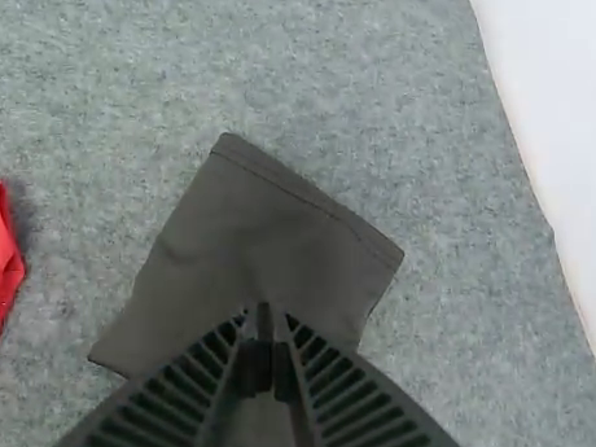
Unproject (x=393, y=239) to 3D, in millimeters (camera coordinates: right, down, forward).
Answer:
(73, 12, 443)

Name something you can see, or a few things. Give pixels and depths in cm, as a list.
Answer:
- folded dark shirt [255,266]: 37.2 cm

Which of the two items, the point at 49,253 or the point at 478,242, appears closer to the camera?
the point at 49,253

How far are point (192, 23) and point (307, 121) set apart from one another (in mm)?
113

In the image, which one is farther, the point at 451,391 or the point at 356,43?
the point at 356,43

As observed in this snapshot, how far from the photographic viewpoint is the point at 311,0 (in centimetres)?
49.6

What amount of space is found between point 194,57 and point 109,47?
60 millimetres

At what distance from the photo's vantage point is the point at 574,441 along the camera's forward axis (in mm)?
438

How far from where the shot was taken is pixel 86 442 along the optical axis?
8.7 centimetres

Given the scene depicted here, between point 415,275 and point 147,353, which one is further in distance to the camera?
point 415,275

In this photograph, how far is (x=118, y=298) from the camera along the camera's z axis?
0.359 metres

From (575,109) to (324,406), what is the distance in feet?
1.447

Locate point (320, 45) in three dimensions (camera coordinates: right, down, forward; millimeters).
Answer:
(19, -146, 483)

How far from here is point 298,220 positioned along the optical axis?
390 millimetres

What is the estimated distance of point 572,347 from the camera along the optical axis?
0.467 m

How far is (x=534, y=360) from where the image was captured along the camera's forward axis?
45.0 centimetres

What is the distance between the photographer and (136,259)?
0.371 metres

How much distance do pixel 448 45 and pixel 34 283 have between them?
400 mm
